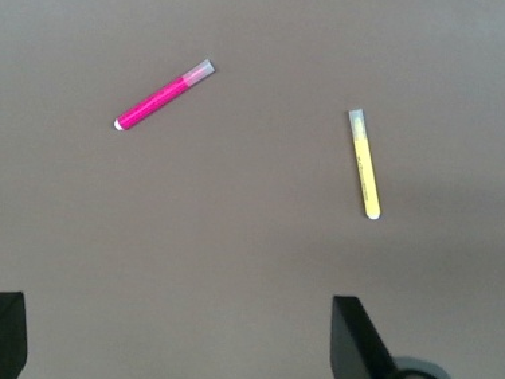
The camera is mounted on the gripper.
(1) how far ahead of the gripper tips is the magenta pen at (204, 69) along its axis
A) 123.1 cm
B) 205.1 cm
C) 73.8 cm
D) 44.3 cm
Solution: D
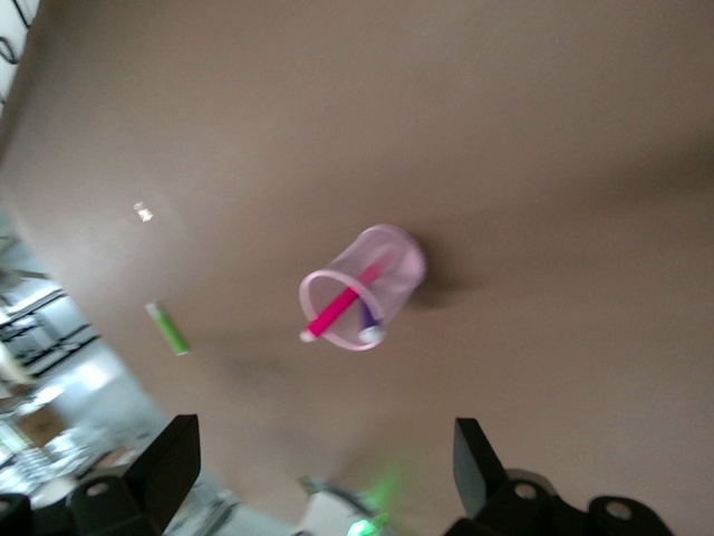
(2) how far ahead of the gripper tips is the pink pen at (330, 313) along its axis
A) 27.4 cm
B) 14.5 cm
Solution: A
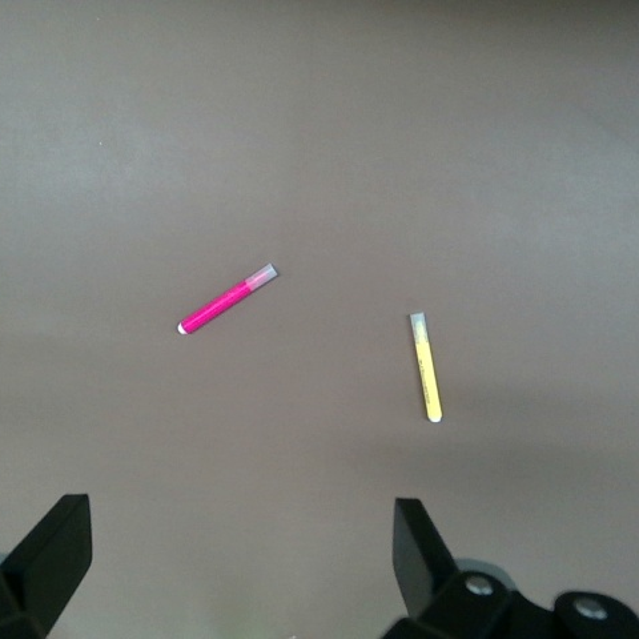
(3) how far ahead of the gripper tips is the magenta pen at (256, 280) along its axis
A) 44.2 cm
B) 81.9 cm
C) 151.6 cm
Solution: A
